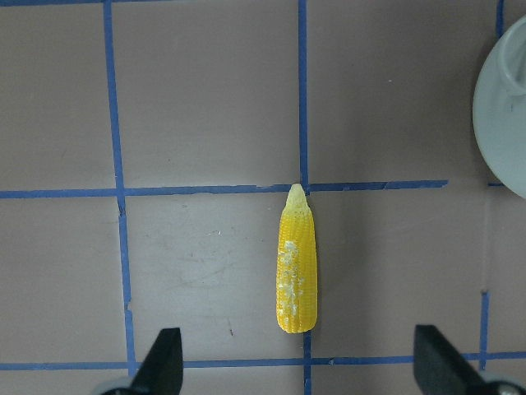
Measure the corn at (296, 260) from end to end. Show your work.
Physical size ≈ 18.6 cm
Endpoints: (296, 184), (296, 332)
Size in the image = 332 - 184 = 148 px
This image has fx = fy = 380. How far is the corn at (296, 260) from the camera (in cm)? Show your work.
Depth = focal length * physical size / size in the image = 380 * 18.6 / 148 = 47.8 cm
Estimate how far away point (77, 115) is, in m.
0.476
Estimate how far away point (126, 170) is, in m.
0.485
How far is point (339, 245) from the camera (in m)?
0.499
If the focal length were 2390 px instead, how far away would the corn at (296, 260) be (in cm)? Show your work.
Depth = focal length * physical size / size in the image = 2390 * 18.6 / 148 = 300.4 cm
